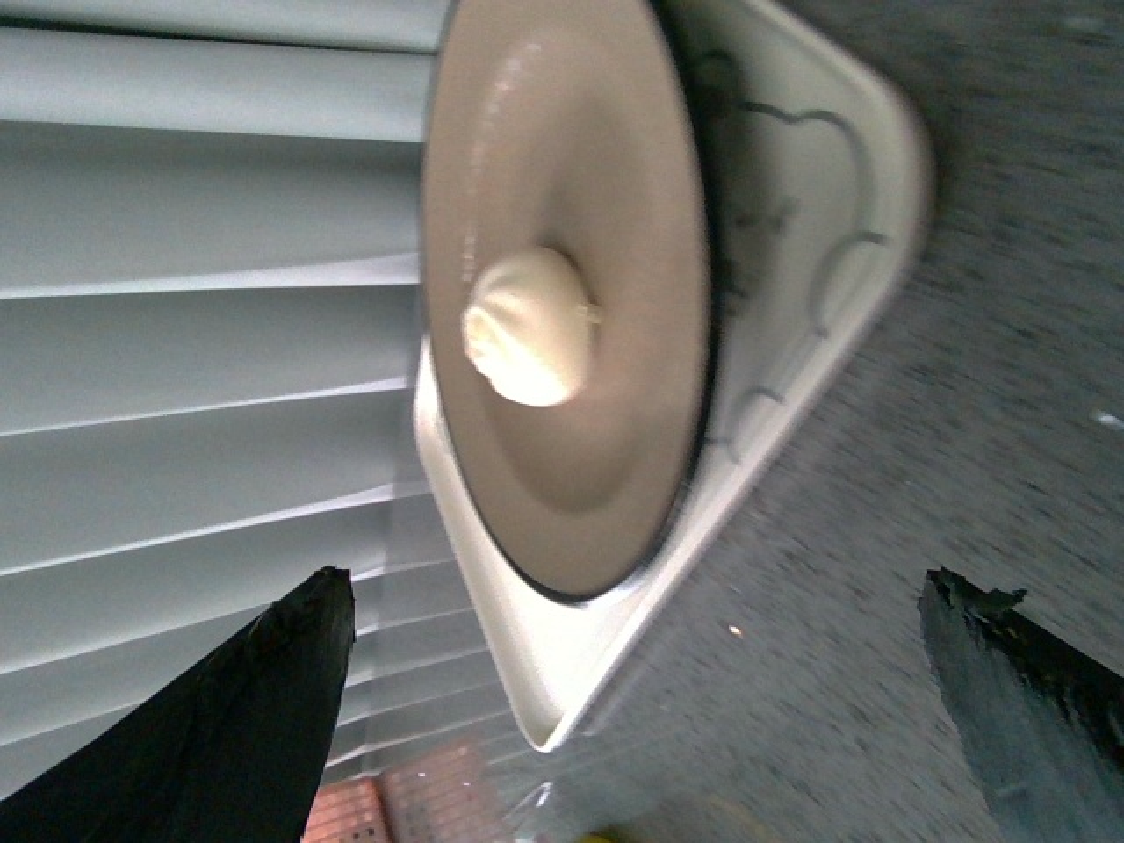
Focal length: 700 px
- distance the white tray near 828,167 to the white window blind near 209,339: 49.1 centimeters
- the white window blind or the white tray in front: the white tray
